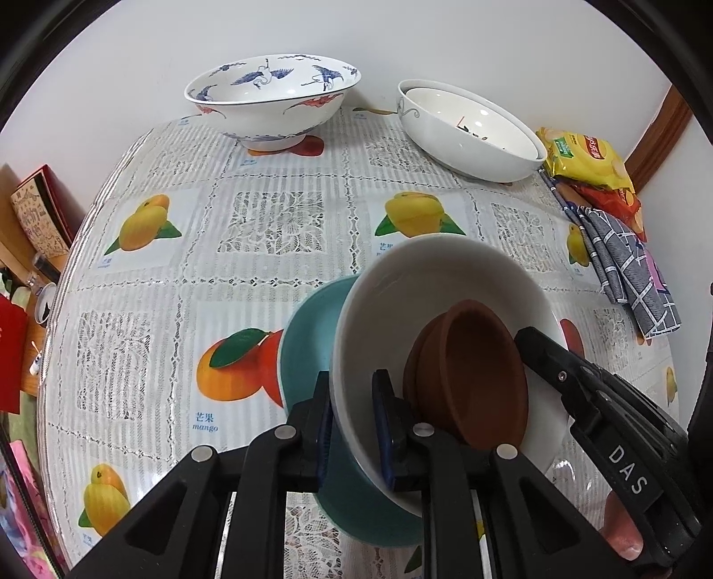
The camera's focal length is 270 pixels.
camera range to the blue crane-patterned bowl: 16 cm.
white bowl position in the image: <446, 276>
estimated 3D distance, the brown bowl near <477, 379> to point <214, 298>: 17 cm.
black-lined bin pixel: Not in the image.
